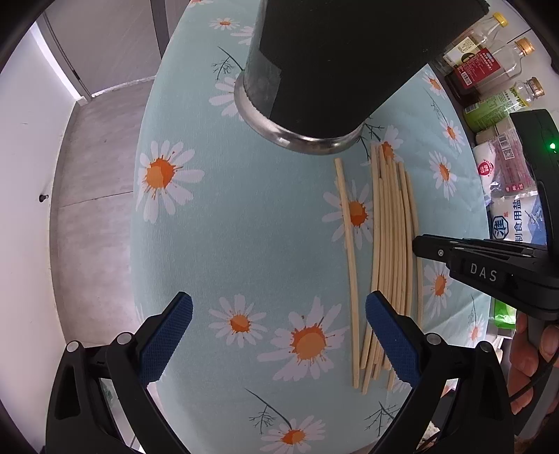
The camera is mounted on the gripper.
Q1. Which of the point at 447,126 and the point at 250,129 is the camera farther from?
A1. the point at 447,126

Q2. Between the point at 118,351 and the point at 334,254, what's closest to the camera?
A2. the point at 118,351

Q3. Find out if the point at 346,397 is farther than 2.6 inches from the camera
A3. yes

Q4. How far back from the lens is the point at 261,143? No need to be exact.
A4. 6 inches

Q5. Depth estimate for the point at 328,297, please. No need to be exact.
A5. 6 inches

